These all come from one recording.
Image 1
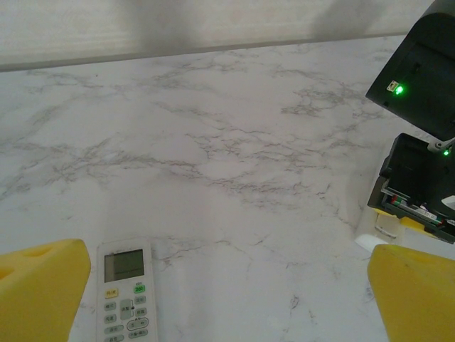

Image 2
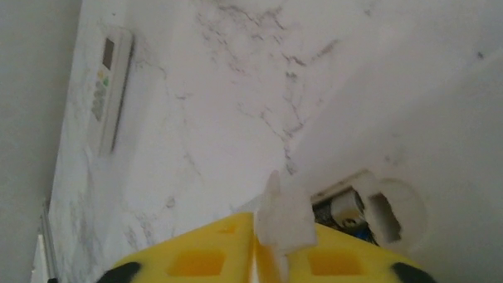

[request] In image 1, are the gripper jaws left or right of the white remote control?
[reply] Right.
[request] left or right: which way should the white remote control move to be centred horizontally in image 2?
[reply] Right.
